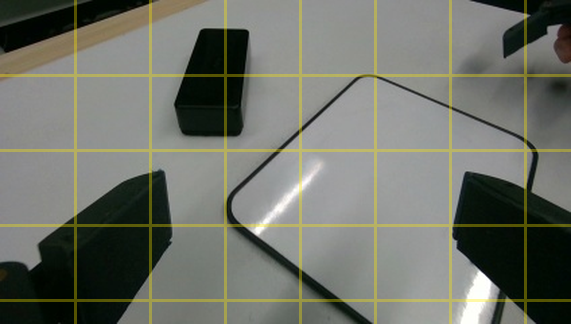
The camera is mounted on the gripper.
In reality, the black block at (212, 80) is 4.9 cm wide.
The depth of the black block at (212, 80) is 23.5 cm.
